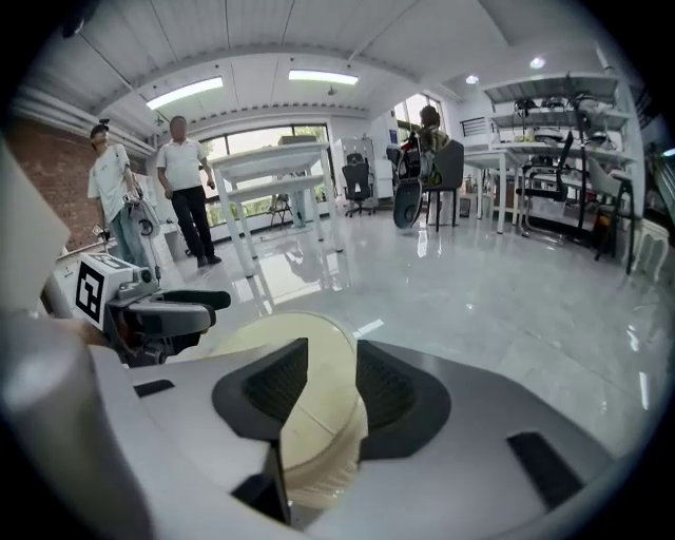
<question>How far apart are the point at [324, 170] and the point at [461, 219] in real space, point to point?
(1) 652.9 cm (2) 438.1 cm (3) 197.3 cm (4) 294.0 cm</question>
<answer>3</answer>
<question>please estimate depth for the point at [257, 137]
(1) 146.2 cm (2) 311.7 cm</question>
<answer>2</answer>
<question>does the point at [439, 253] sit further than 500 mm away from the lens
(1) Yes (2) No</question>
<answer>1</answer>
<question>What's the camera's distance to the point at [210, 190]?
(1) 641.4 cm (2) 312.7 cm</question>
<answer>2</answer>
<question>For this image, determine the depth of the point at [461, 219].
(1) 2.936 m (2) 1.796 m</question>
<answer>2</answer>
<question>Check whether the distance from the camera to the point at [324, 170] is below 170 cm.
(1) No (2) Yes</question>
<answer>2</answer>
